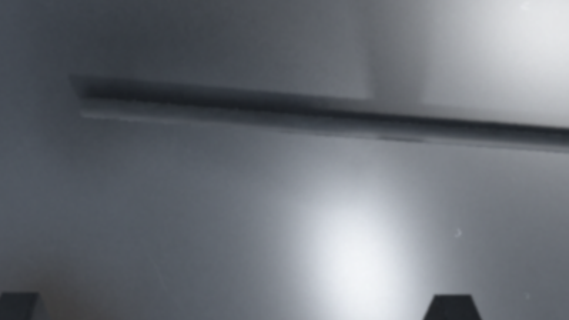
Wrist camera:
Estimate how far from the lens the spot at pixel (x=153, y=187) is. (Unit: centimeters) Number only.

12.3

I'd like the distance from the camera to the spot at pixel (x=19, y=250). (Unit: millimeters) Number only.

134

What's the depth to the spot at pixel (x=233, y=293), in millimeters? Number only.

153

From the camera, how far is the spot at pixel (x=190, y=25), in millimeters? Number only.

97

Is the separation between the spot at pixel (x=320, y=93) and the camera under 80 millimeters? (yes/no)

No.

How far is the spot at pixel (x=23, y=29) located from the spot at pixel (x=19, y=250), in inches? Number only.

2.6

